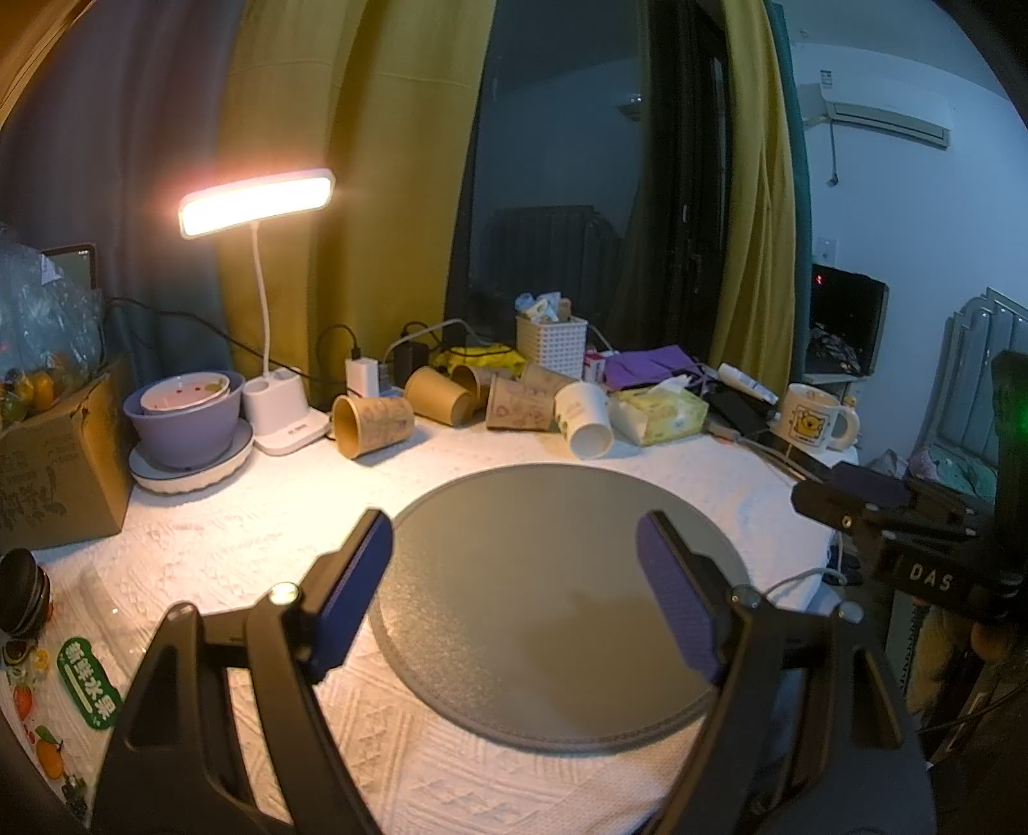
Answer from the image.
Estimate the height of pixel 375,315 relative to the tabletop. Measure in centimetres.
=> 13.7 centimeters
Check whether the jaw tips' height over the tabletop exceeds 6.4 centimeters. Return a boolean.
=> true
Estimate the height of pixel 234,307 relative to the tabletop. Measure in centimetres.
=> 17.8 centimeters
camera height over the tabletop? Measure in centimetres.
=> 22.7 centimeters
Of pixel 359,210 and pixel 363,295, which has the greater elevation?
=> pixel 359,210
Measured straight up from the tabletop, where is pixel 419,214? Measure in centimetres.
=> 28.5 centimeters
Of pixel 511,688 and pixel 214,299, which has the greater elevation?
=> pixel 214,299
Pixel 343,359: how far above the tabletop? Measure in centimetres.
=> 8.1 centimeters
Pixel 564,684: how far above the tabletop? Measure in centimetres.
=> 0.0 centimeters
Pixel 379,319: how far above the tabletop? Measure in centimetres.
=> 13.0 centimeters
